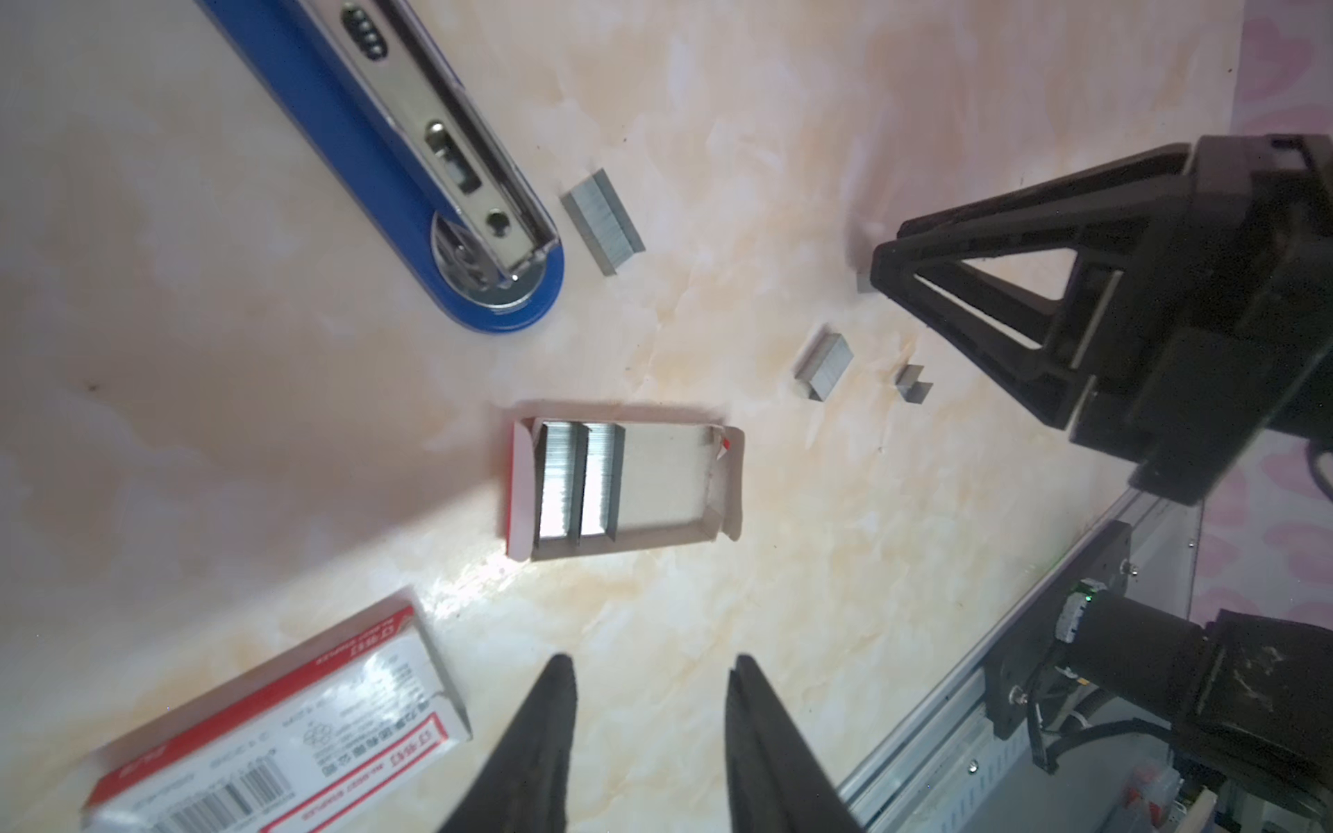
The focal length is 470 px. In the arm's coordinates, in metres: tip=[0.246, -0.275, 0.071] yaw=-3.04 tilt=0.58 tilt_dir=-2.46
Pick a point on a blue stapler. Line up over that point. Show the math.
Blue stapler: pixel (349, 62)
Going straight down, the gripper lands at: (555, 565)
Offset right in the image ≈ -0.043 m
Offset up in the image ≈ 0.112 m
Image right, in the arm's axes = (cos(yaw), sin(yaw)) = (cos(-3.04), sin(-3.04)) = (-0.995, -0.101)
Image up, in the arm's axes = (-sin(yaw), cos(yaw)) = (0.101, -0.995)
Move = offset right × image right + offset up × image up = -0.043 × (-0.995, -0.101) + 0.112 × (0.101, -0.995) = (0.054, -0.107) m
New position = tip + move = (0.246, -0.275) + (0.054, -0.107) = (0.300, -0.382) m
Length of the move = √(0.054² + (-0.107)²) = 0.120 m
Lined up already (within 0.02 m)? 0.120 ≥ 0.02, so no
